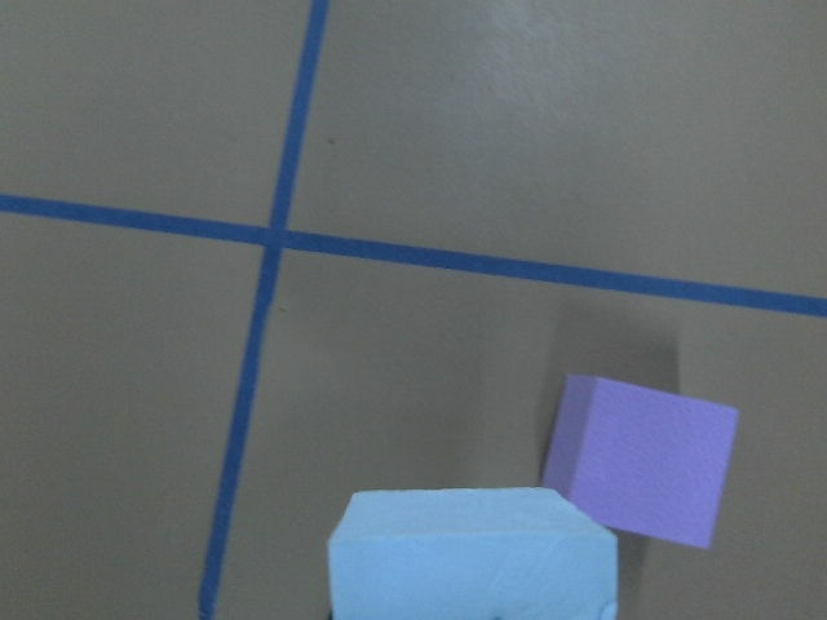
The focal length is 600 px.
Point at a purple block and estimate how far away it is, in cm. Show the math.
Pixel: (638, 455)
Endpoints: (552, 440), (724, 479)
Size in the image = √((724 - 552)² + (479 - 440)²) = 176 px
Physical size ≈ 7.9 cm
Depth = focal length · physical size / size in the image = 600 · 7.9 / 176 = 26.9 cm
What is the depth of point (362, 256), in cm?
32.6
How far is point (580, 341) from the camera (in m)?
0.319
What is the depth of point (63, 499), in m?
0.322
